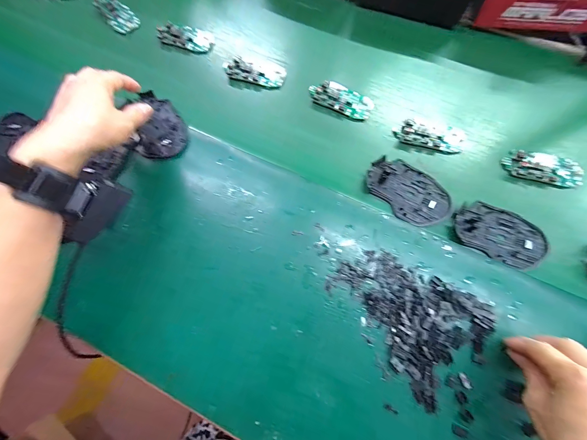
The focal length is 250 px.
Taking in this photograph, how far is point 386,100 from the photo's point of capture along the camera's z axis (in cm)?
38.9

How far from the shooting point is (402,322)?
0.931 ft

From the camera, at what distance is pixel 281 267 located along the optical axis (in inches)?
12.16

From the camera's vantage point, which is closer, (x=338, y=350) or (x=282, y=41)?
(x=338, y=350)

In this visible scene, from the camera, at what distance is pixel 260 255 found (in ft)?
1.031

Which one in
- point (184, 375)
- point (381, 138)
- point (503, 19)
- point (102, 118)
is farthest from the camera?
point (503, 19)

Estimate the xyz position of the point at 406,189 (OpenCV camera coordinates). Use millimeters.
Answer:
(153, -41, 342)

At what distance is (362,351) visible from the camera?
282 mm

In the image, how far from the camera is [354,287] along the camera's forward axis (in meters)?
0.301

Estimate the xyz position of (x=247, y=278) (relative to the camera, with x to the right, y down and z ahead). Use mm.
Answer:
(-55, 70, 306)

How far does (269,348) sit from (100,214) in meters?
0.234

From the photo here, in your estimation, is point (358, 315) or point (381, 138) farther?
point (381, 138)

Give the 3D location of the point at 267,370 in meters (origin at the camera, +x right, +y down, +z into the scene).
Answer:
(-0.029, 0.167, 0.279)

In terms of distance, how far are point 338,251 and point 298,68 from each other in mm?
303

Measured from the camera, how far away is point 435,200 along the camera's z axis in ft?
1.102

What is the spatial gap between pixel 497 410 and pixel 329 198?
29.2 centimetres

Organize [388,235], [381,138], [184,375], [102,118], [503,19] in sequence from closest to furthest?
[102,118] → [184,375] → [388,235] → [381,138] → [503,19]

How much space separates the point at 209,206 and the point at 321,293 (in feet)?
0.592

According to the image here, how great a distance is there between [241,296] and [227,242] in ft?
0.224

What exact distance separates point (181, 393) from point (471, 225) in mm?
390

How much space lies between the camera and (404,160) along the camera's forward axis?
35.7cm

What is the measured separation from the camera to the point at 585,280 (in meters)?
0.314

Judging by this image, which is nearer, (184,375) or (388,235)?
(184,375)
